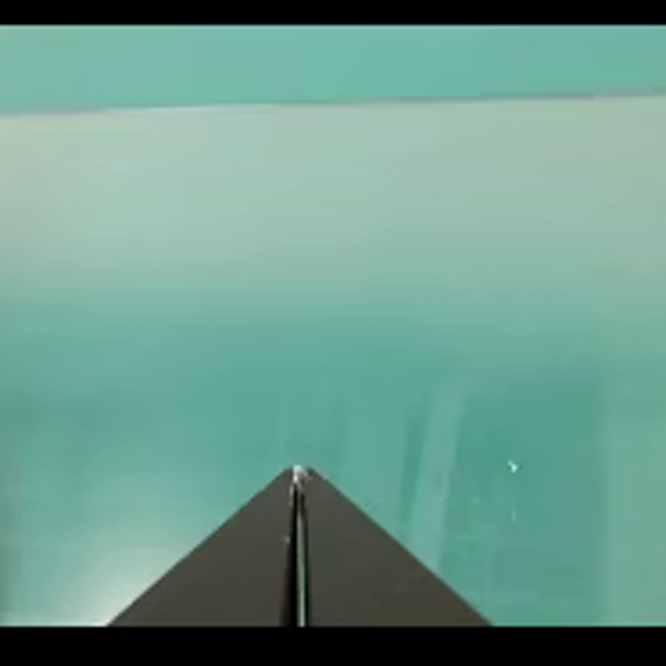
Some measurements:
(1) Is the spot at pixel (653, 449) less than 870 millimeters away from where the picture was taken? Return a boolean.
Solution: true
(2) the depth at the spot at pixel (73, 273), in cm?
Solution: I'd estimate 53.5 centimeters.
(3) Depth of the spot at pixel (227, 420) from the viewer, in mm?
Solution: I'd estimate 491 millimeters.
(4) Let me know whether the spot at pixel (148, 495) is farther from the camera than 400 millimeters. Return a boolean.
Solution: true
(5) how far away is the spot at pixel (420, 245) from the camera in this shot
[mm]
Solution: It's 510 millimeters away.
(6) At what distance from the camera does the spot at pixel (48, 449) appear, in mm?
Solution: It's about 498 millimeters away.
